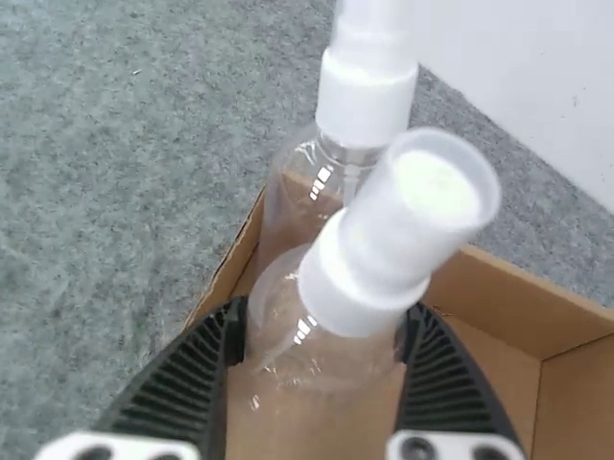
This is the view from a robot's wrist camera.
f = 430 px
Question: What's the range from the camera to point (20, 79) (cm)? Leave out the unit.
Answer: 24.5

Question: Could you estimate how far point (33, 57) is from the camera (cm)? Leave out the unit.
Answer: 25.3

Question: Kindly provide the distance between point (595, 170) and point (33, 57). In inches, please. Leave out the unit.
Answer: 14.3

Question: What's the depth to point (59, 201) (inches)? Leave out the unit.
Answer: 8.7

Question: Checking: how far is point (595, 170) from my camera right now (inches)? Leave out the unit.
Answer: 11.7

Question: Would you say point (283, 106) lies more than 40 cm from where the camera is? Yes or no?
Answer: no

